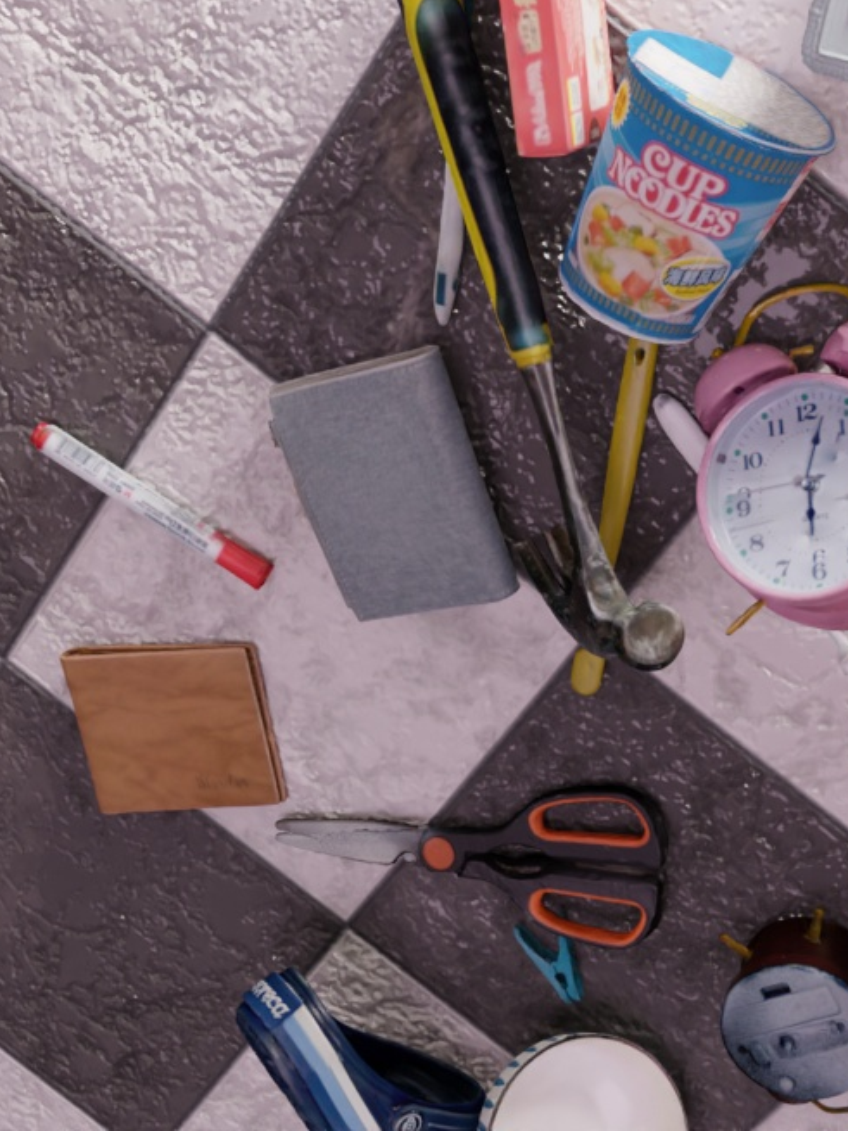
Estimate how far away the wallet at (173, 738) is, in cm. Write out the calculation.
Edge pixels: (78, 728), (273, 728)
Physical size parallel to the image plane: about 10.9 cm
Size in the image = 273 - 78 = 195 px
Focal length: about 1580 px
Depth = focal length * physical size / size in the image = 1580 * 10.9 / 195 = 88.3 cm
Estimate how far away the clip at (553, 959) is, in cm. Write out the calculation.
Edge pixels: (517, 924), (578, 1002)
Physical size parallel to the image plane: about 5.5 cm
Size in the image = sqrt((578 - 517)^2 + (1002 - 924)^2) = 99 px
Depth = focal length * physical size / size in the image = 1580 * 5.5 / 99 = 87.8 cm
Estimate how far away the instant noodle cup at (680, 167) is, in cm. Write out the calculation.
Edge pixels: (753, 62), (577, 305)
Physical size parallel to the image plane: about 13.1 cm
Size in the image = sqrt((753 - 577)^2 + (305 - 62)^2) = 300 px
Depth = focal length * physical size / size in the image = 1580 * 13.1 / 300 = 69.0 cm
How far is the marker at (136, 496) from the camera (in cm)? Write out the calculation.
Edge pixels: (32, 428), (267, 577)
Physical size parallel to the image plane: about 14.8 cm
Size in the image = sqrt((267 - 32)^2 + (577 - 428)^2) = 278 px
Depth = focal length * physical size / size in the image = 1580 * 14.8 / 278 = 84.1 cm
